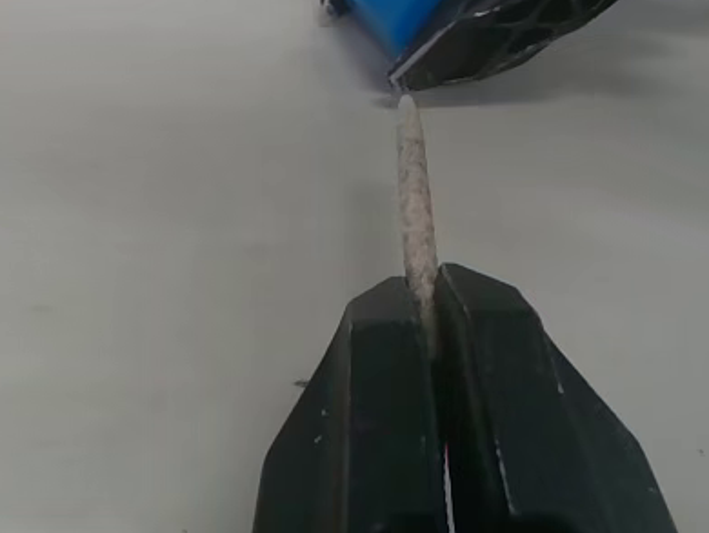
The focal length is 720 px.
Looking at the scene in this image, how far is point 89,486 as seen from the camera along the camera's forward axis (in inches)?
4.37

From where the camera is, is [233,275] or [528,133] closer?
[233,275]

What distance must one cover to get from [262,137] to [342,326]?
0.277ft

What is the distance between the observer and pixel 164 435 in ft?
0.382

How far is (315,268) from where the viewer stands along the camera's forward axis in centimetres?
13.7

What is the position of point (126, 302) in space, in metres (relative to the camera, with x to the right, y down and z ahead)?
(-0.041, 0.006, 0.130)

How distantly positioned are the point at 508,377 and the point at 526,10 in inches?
3.84

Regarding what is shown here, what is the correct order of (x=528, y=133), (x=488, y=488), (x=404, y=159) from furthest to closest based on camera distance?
(x=528, y=133) > (x=404, y=159) > (x=488, y=488)

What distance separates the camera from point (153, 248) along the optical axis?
0.136 metres

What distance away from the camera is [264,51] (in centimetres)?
17.0

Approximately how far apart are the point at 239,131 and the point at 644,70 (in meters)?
0.110

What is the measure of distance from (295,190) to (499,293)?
0.075 metres

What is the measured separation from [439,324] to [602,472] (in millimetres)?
28

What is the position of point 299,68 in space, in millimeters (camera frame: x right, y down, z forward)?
(-13, -47, 168)

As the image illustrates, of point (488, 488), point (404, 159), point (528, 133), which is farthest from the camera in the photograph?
point (528, 133)

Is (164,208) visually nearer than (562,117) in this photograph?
Yes

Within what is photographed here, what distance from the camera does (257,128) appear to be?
0.513 feet

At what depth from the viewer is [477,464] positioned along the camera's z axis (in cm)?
6.3

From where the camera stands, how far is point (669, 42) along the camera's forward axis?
0.649ft

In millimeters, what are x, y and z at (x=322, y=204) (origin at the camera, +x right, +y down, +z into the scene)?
(-7, -13, 147)

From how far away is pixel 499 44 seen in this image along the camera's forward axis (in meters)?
0.147

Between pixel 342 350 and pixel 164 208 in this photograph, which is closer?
pixel 342 350
